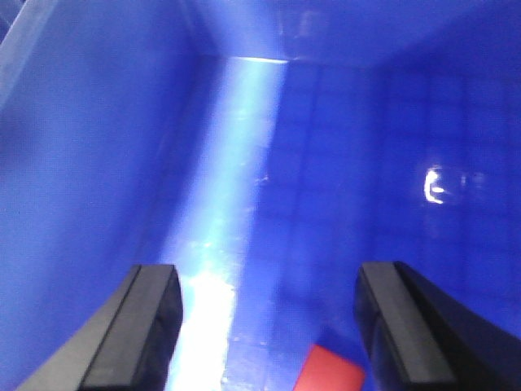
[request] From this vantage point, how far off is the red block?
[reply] 0.248 m.
